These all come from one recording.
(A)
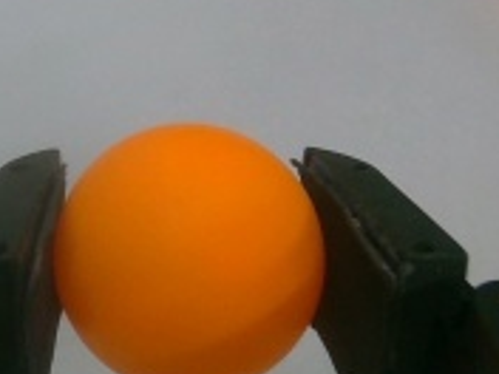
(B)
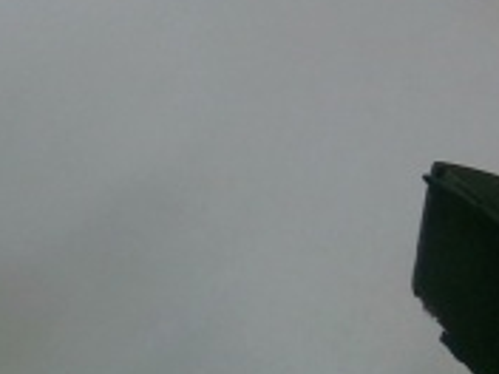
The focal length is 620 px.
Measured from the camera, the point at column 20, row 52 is 24.4 cm away.
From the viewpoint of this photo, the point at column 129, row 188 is 22.3 cm away.
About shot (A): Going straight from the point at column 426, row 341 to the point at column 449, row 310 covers 0.4 cm.
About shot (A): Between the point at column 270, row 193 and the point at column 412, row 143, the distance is 24.8 cm.
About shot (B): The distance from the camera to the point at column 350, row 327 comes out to 21.8 cm.
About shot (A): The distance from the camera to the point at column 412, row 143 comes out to 31.1 cm.
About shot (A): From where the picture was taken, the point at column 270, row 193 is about 7.5 cm away.
